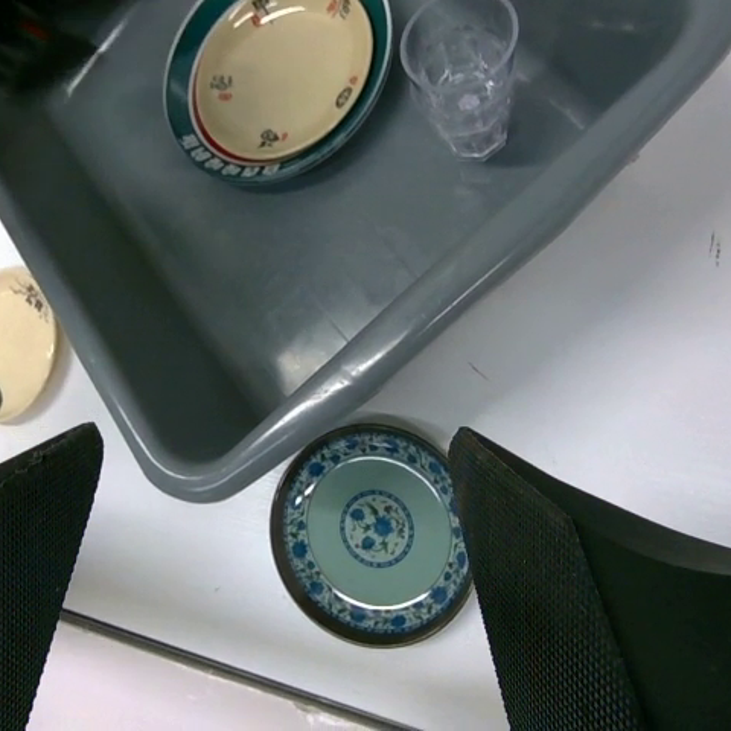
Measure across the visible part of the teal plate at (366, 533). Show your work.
Physical size: about 15.0 cm
Edges: (342, 430), (390, 646)
Size in the image = sqrt((390 - 342)^2 + (646 - 430)^2) = 221 px
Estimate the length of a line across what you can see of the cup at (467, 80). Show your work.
Physical size: about 5.9 cm
Edges: (410, 80), (512, 80)
Size in the image = 512 - 410 = 102 px
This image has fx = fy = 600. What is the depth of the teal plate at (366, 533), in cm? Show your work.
Distance from the camera = focal length * physical size / size in the image = 600 * 15.0 / 221 = 40.7 cm
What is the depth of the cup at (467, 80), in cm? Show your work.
Distance from the camera = focal length * physical size / size in the image = 600 * 5.9 / 102 = 34.7 cm
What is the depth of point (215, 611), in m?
0.469
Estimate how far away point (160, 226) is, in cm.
53.2
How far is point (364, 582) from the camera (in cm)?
42.0
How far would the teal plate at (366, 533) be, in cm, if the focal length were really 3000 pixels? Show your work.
Distance from the camera = focal length * physical size / size in the image = 3000 * 15.0 / 221 = 203.6 cm
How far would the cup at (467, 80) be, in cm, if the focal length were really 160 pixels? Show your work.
Distance from the camera = focal length * physical size / size in the image = 160 * 5.9 / 102 = 9.3 cm
